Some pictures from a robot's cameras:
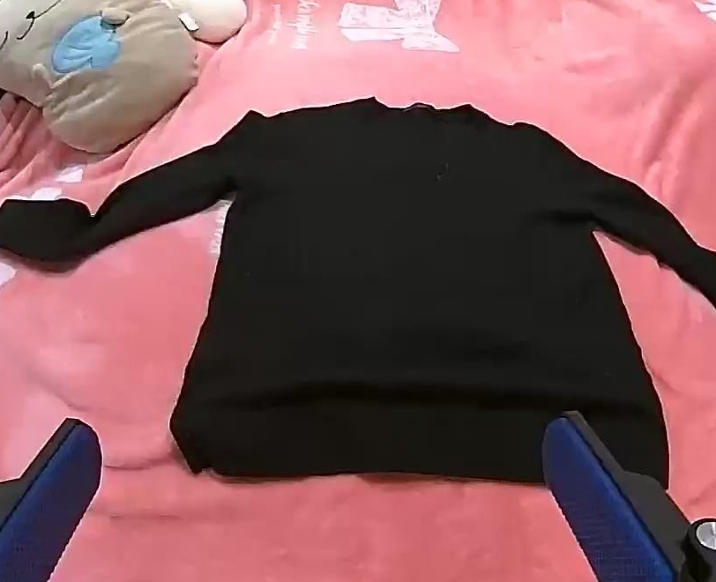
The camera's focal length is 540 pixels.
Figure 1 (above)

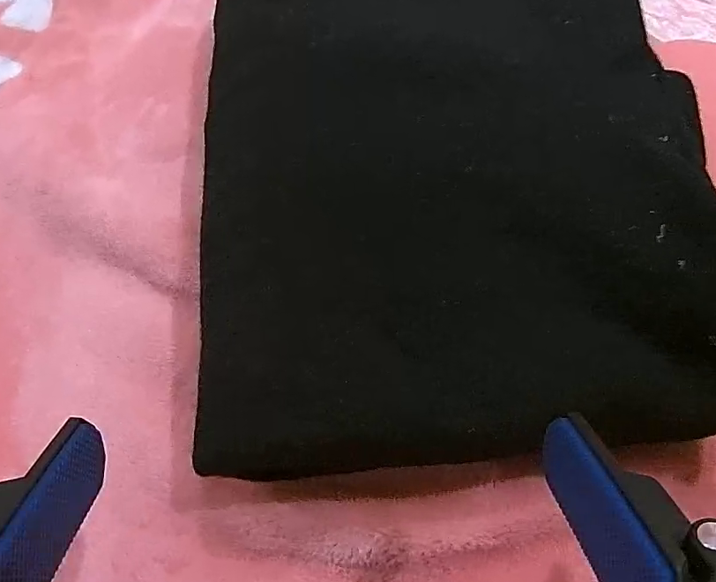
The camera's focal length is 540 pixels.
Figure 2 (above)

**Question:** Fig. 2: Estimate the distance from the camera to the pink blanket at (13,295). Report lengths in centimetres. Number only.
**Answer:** 21.5

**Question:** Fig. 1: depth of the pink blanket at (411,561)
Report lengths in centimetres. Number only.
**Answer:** 35.2

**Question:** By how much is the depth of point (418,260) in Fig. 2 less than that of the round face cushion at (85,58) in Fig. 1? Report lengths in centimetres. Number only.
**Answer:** 52.6

